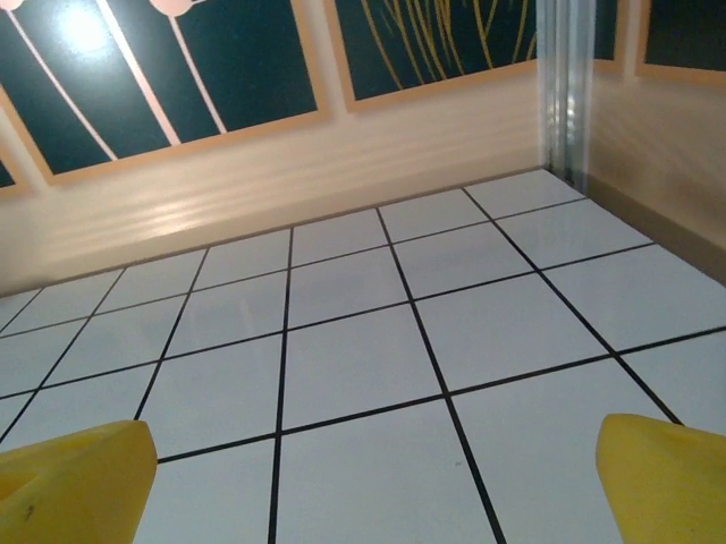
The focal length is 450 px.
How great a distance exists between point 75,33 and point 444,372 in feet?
1.569

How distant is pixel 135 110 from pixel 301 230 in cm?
21.8

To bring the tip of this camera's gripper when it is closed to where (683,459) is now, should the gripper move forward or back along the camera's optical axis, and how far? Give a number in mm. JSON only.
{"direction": "back", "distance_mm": 24}

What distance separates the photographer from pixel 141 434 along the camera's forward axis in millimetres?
90

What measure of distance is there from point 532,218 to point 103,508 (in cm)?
40.7

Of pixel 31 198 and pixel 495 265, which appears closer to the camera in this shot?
pixel 495 265

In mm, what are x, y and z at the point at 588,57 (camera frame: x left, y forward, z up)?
(-234, 460, 228)

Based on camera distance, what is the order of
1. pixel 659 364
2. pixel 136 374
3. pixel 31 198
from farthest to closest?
pixel 31 198, pixel 136 374, pixel 659 364

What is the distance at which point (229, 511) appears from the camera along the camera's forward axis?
0.222 m

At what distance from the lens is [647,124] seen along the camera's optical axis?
1.328ft

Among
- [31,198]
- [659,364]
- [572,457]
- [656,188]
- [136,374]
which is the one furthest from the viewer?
[31,198]

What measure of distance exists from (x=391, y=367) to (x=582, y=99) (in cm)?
38.8

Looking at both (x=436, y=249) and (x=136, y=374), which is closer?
(x=136, y=374)

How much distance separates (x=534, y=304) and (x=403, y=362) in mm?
103

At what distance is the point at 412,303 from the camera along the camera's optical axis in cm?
34.2

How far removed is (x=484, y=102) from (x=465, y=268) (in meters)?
0.245

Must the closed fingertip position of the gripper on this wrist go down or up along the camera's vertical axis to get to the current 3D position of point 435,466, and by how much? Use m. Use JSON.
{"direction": "down", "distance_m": 0.060}

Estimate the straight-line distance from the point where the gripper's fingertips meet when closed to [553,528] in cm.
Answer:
13.9

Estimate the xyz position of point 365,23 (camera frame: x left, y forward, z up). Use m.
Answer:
(-0.003, 0.462, 0.263)

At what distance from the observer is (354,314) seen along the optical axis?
34.6 cm

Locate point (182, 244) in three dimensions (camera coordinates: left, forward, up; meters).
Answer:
(0.222, 0.549, 0.040)

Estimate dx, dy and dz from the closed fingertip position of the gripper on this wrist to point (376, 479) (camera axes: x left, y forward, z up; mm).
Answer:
(-5, 128, -67)

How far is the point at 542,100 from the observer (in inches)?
20.13

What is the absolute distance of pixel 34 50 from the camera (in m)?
0.442

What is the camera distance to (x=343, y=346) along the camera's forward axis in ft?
1.036

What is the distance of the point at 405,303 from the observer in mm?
344
